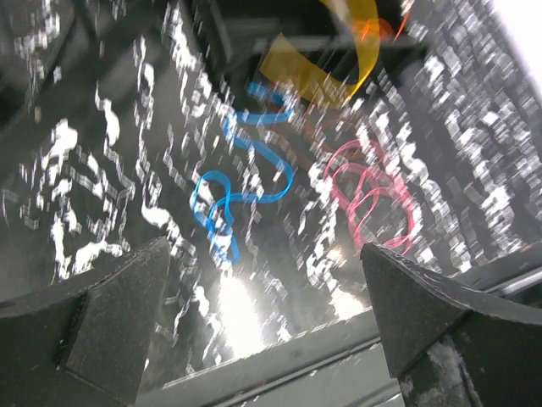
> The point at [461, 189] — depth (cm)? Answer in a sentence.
Relative to the camera, the point at [461, 189] sits at a depth of 52.5 cm.
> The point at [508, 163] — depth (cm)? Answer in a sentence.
Relative to the camera, the point at [508, 163] sits at a depth of 57.7 cm.
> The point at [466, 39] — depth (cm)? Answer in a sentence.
Relative to the camera, the point at [466, 39] sits at a depth of 64.7 cm.
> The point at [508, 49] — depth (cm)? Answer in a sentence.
Relative to the camera, the point at [508, 49] sits at a depth of 68.0 cm.
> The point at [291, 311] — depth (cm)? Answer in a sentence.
Relative to the camera, the point at [291, 311] sits at a depth of 38.9 cm.
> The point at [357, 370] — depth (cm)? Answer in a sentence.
Relative to the camera, the point at [357, 370] sits at a depth of 38.9 cm.
